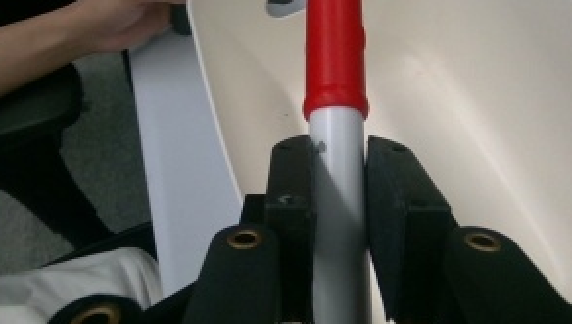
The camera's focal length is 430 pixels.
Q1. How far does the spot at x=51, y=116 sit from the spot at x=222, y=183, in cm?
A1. ~17.7 centimetres

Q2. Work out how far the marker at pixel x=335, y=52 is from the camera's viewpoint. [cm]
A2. Its depth is about 11.9 centimetres.

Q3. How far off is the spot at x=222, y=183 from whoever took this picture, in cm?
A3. Roughly 36.0 centimetres from the viewpoint.

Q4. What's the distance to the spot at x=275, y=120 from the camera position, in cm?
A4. 35.5 centimetres or so.

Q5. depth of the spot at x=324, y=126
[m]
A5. 0.108 metres.

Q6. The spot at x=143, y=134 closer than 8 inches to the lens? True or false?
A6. false

